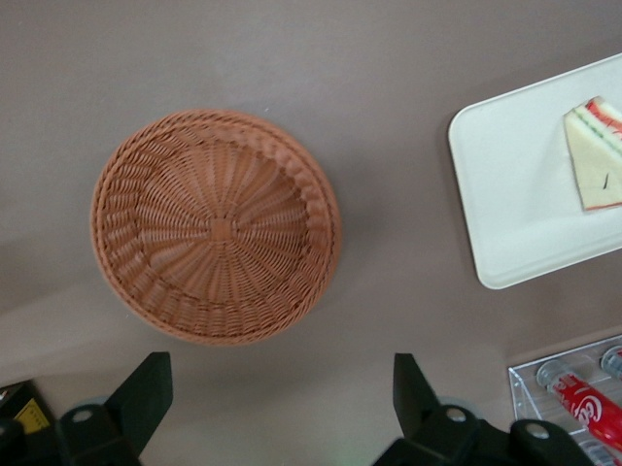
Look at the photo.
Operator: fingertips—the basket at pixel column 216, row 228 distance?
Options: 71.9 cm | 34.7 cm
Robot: 34.7 cm
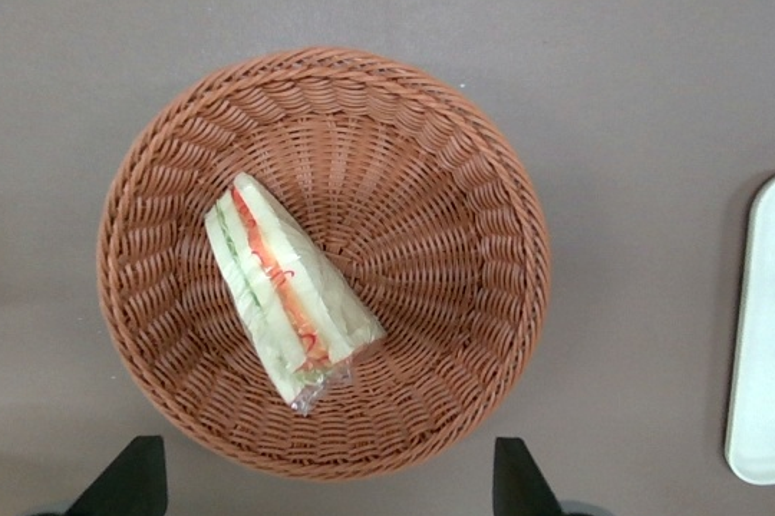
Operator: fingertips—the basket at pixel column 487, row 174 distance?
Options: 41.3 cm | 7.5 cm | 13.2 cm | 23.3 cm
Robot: 23.3 cm
